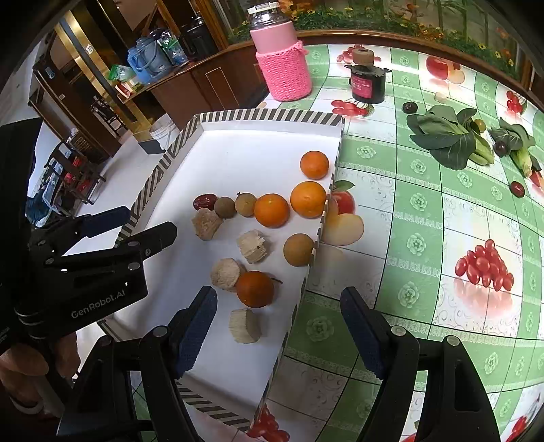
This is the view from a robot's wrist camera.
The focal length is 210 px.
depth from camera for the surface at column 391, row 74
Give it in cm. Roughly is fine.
28 centimeters.

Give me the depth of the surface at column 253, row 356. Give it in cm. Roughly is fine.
16 centimeters.

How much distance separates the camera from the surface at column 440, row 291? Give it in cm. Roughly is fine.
14 centimeters.

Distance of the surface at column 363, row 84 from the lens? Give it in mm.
237 millimeters.

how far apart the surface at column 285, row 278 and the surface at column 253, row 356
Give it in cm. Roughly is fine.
8 centimeters.

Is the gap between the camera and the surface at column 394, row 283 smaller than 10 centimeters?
No.

